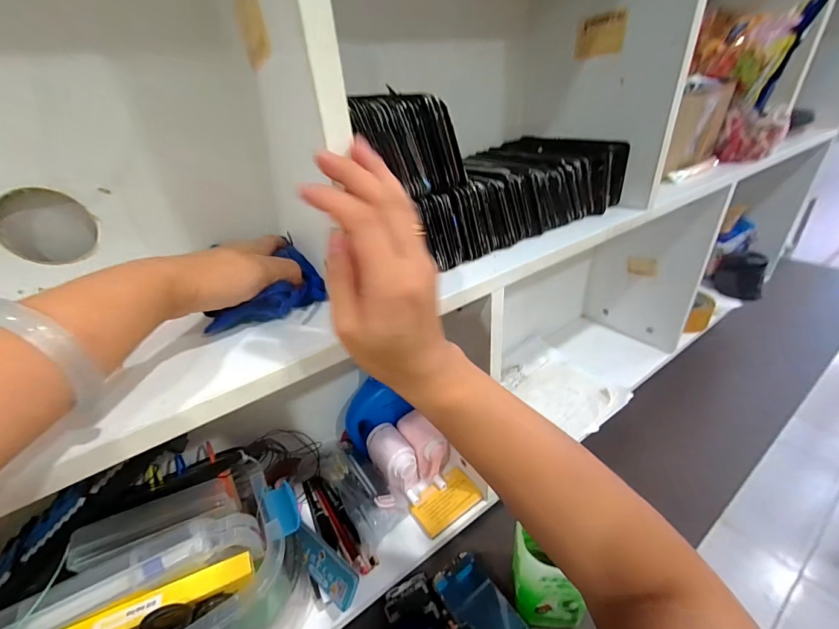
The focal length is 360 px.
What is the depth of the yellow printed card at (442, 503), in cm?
50.0
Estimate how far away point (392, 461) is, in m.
0.481
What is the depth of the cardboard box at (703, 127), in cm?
52.2
